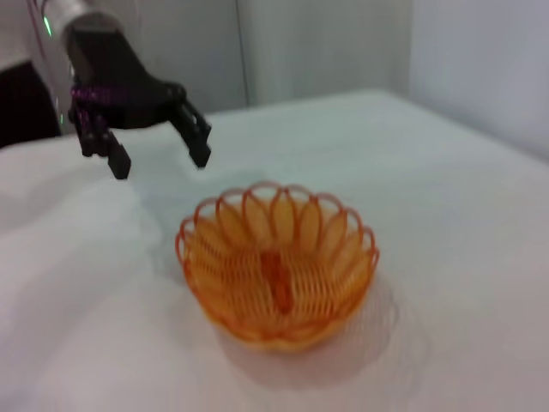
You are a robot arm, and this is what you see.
checking depth order, the spot at x=384, y=113 or the spot at x=210, y=20 nearer the camera? Answer in a sentence.
=> Depth-wise, of the spot at x=384, y=113 and the spot at x=210, y=20, the nearer is the spot at x=384, y=113.
I'd like the distance from the camera to the spot at x=48, y=399. Answer in a sentence.
=> Seen from the camera, the spot at x=48, y=399 lies at a depth of 32.0 centimeters.
how far the spot at x=48, y=399 from the spot at x=262, y=75
Reply in plain English.
=> Straight-line distance, the spot at x=48, y=399 to the spot at x=262, y=75: 173.0 centimeters.
Tell me the distance from the camera to the spot at x=410, y=38. Answer in a sentence.
=> Seen from the camera, the spot at x=410, y=38 lies at a depth of 84.8 centimeters.
Looking at this photo, is the spot at x=262, y=75 farther from the camera than the spot at x=467, y=75?
=> yes
camera to the spot at x=213, y=26 distance pls
Answer in a sentence.
=> The spot at x=213, y=26 sits 204.3 centimeters from the camera.
Tell me how far it is between the spot at x=467, y=75 and the spot at x=410, y=38. Answer in a sentence.
=> The straight-line distance between the spot at x=467, y=75 and the spot at x=410, y=38 is 16.7 centimeters.
